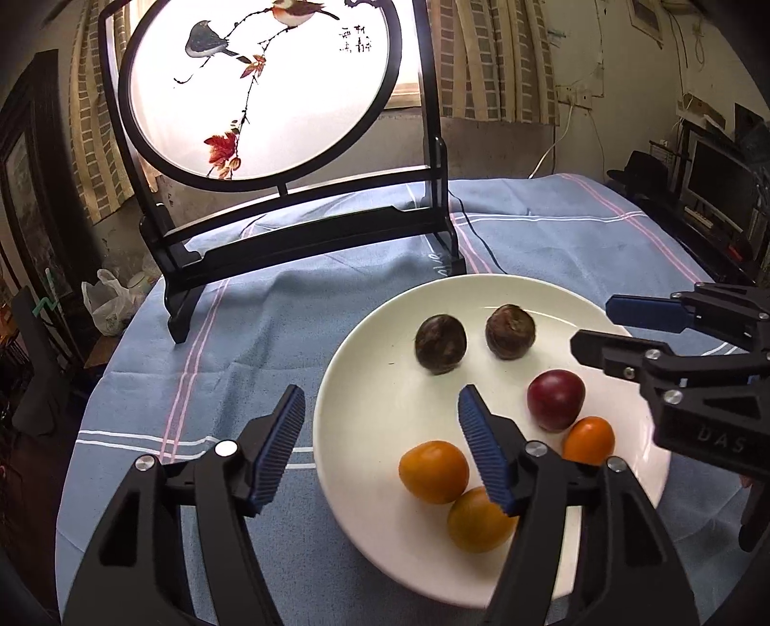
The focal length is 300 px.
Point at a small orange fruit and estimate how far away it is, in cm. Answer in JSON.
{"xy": [434, 472], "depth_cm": 13.6}
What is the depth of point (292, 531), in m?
0.147
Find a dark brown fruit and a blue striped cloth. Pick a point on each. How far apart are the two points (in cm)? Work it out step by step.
Dark brown fruit: at (439, 340), depth: about 19.8 cm
Blue striped cloth: at (268, 329), depth: about 28.1 cm
Gap across the image: about 15.2 cm
Depth gap = 28.1 - 19.8 = 8.3 cm
Straight-line distance = sqrt(gap across the image^2 + depth gap^2) = sqrt(15.2^2 + 8.3^2) = 17.3 cm
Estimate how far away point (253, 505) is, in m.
0.060
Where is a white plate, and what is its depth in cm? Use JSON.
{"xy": [380, 405], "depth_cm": 20.4}
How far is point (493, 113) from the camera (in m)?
0.644
